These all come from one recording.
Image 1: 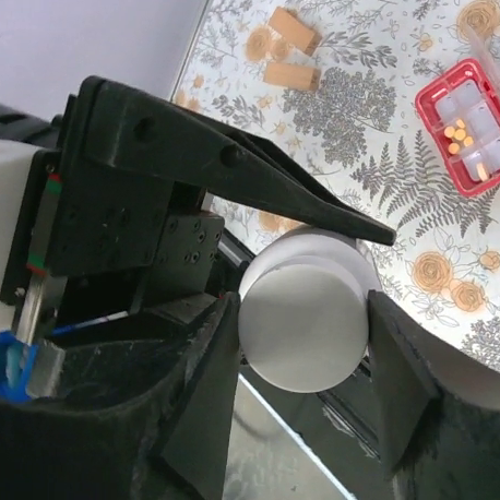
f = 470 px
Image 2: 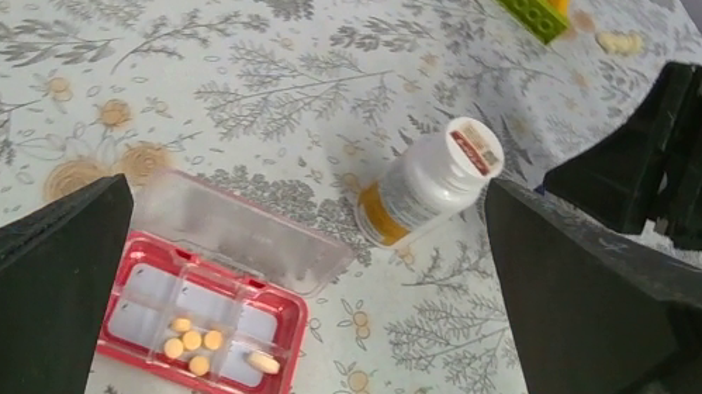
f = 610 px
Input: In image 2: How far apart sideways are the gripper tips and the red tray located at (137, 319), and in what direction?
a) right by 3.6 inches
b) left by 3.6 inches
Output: b
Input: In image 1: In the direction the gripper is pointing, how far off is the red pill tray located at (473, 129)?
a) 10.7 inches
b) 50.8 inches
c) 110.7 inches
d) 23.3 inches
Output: a
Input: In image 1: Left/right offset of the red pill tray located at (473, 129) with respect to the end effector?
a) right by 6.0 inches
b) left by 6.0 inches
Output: a
